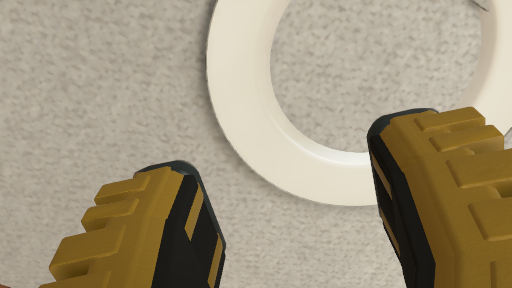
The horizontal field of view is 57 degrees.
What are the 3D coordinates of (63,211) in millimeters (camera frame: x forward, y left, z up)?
(348, 142, -50)

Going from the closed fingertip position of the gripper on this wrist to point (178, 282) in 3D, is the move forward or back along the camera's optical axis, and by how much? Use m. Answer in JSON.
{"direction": "back", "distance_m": 0.025}

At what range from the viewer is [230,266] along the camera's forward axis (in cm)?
38.6

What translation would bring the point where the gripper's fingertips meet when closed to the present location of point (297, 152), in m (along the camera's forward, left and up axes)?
(0.212, -0.020, 0.011)

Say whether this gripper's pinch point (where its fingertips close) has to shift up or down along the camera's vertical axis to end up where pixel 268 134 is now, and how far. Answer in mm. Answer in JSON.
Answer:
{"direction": "up", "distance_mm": 23}

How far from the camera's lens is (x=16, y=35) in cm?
28.4

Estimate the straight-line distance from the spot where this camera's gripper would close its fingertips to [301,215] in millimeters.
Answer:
252

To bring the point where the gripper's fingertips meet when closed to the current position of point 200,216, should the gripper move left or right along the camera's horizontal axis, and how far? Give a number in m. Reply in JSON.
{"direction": "left", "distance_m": 0.023}

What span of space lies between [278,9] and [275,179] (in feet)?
0.388

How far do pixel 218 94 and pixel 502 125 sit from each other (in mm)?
197

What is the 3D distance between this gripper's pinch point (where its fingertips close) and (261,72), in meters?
0.195

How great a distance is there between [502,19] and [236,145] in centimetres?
18.6

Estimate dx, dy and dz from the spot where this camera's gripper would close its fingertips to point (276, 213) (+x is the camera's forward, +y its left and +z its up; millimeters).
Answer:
(246, -7, -36)

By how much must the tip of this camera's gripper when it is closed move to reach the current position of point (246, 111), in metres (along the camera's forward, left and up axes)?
(0.193, 0.015, 0.038)

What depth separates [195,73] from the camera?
0.303m

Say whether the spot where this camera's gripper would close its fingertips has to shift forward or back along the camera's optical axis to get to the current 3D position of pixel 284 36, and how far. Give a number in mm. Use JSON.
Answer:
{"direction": "forward", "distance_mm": 179}

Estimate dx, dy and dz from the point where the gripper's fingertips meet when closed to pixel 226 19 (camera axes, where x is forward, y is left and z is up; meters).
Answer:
(0.162, 0.026, 0.091)

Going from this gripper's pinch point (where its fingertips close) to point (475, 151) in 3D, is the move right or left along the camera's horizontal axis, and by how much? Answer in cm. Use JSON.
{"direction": "right", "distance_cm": 3.5}

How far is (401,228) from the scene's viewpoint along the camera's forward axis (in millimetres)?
88

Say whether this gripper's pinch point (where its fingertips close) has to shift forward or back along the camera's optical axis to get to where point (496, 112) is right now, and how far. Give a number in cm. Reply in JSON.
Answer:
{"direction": "forward", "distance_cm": 20.5}
